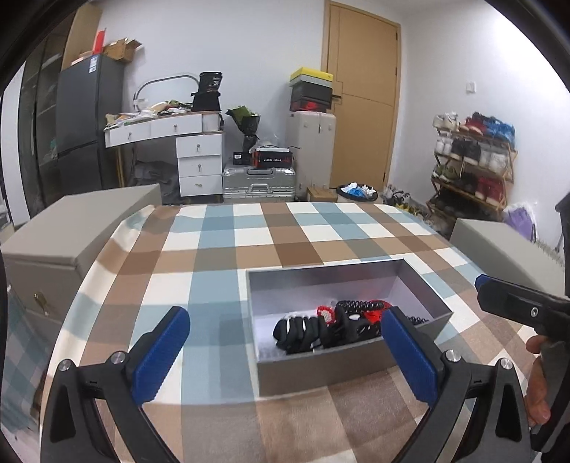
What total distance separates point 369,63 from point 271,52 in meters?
0.999

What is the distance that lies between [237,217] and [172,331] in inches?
15.55

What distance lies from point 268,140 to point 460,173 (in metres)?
1.454

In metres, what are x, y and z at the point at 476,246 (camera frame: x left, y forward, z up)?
(-0.454, 0.392, -0.026)

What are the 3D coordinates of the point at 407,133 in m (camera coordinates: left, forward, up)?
(-1.289, 1.982, 1.059)

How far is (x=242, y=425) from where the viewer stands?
4.89 inches

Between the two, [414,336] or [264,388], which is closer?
[414,336]

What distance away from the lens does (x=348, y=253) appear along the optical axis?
0.366 metres

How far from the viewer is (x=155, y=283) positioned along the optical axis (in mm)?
265

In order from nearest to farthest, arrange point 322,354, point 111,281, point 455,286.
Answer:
1. point 322,354
2. point 111,281
3. point 455,286

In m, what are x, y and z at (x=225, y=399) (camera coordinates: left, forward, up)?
(0.050, 0.144, -0.138)

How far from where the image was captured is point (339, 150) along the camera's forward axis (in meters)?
2.114

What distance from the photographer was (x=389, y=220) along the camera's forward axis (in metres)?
0.520

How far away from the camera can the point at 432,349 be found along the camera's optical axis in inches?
2.55

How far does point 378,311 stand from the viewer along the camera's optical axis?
225 millimetres

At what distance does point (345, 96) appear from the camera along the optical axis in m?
1.880

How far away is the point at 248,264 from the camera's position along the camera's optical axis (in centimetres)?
32.3

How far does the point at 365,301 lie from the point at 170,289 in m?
0.249

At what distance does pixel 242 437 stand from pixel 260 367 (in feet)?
0.233

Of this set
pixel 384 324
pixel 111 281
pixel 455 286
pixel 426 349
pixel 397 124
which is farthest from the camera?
pixel 397 124

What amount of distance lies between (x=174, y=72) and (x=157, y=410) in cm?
228.0

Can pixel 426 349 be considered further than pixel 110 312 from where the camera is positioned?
No

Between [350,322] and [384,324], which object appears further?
[350,322]
